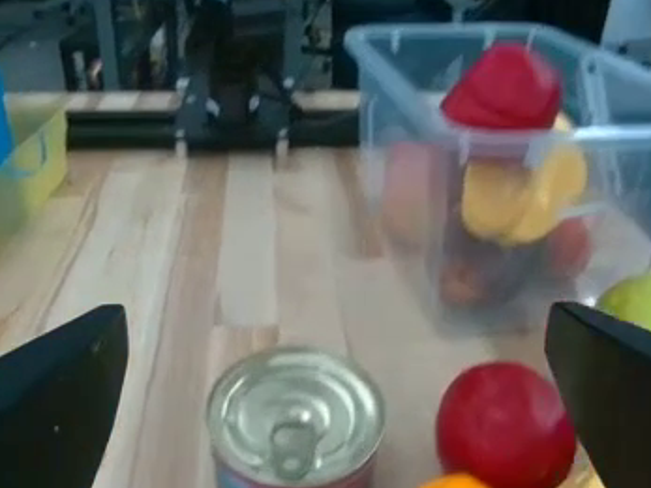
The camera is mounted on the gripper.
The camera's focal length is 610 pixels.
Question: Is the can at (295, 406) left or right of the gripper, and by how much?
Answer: left by 10 mm

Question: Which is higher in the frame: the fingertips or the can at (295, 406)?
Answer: the fingertips

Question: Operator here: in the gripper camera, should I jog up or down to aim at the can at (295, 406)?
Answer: down

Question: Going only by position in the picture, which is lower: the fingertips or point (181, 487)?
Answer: point (181, 487)

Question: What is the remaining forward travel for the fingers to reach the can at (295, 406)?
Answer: 147 mm

